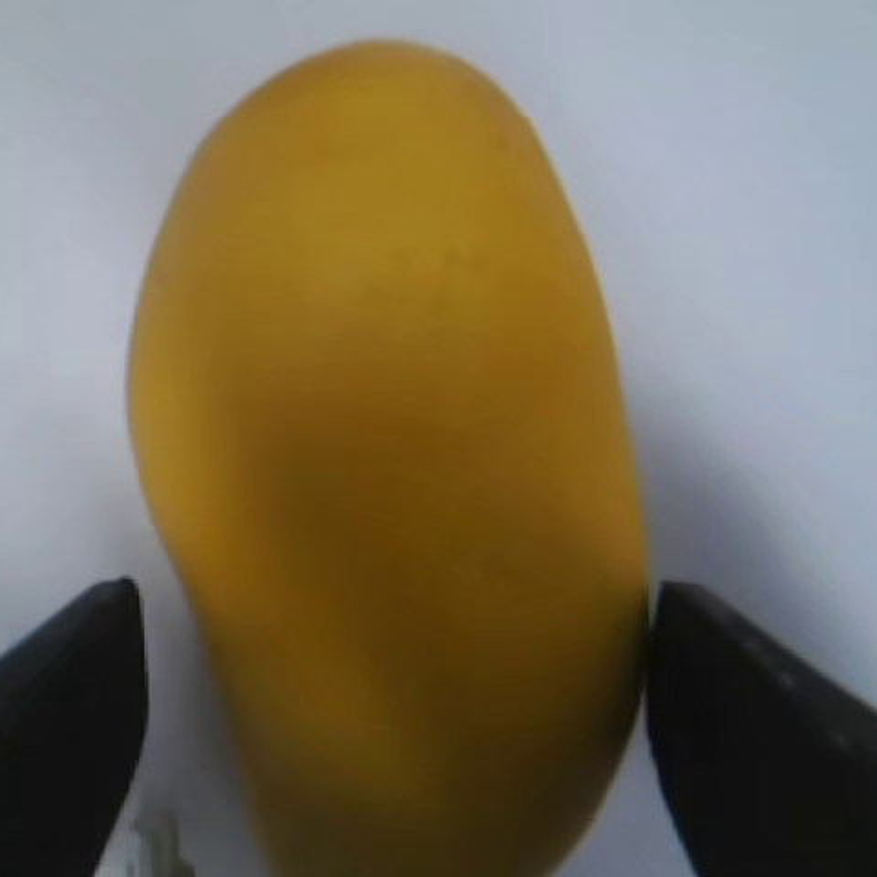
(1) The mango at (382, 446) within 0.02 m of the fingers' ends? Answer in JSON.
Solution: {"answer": false}
